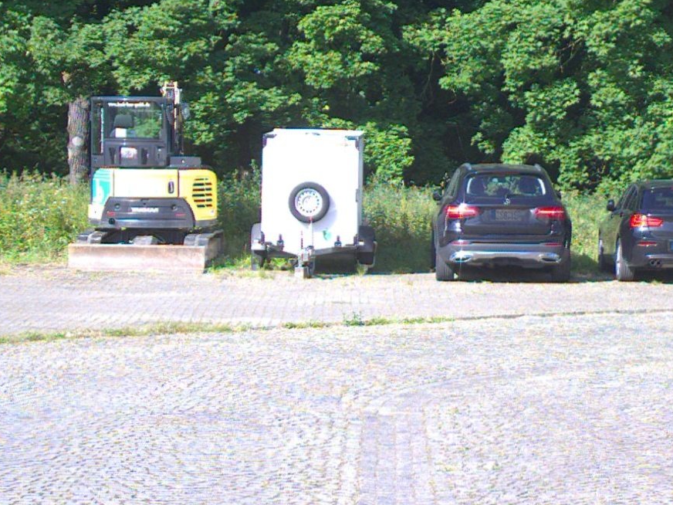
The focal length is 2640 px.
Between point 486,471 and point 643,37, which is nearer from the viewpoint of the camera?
point 486,471

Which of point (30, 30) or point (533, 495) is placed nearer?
point (533, 495)

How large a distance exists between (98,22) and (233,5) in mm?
3197

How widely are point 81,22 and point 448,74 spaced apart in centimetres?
1044

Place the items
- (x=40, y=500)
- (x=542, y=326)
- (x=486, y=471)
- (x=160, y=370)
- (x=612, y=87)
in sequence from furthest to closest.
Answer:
(x=612, y=87) > (x=542, y=326) > (x=160, y=370) > (x=486, y=471) > (x=40, y=500)

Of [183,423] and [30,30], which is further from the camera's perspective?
[30,30]

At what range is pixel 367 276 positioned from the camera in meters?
37.9

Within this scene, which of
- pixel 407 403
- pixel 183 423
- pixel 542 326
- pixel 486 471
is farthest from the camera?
pixel 542 326

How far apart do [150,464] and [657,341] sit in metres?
11.2

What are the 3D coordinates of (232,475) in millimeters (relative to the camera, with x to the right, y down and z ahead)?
(-560, 1196, 14295)

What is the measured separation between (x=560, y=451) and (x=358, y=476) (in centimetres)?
146

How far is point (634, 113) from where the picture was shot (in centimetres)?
5060

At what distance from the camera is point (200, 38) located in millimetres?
47799

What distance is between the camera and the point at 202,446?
1572 centimetres

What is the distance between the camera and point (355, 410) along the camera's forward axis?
18241 millimetres

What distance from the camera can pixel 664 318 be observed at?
29645 millimetres

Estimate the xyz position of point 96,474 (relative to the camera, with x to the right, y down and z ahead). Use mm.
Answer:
(-1272, 1172, 14088)

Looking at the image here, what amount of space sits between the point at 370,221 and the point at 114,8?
77.6 ft

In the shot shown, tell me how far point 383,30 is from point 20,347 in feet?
83.5

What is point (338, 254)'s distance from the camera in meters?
37.1

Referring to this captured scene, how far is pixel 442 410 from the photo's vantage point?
18.3 meters

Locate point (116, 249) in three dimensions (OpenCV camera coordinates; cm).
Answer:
(-318, -3, 3822)

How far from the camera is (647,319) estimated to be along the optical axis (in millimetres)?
29275
